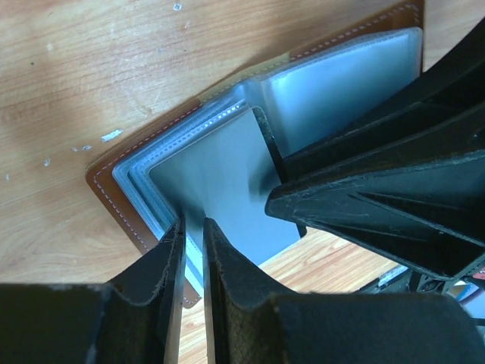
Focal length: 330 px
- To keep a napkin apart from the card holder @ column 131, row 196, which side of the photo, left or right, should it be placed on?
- Right
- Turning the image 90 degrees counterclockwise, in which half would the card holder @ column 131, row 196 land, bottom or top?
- Bottom
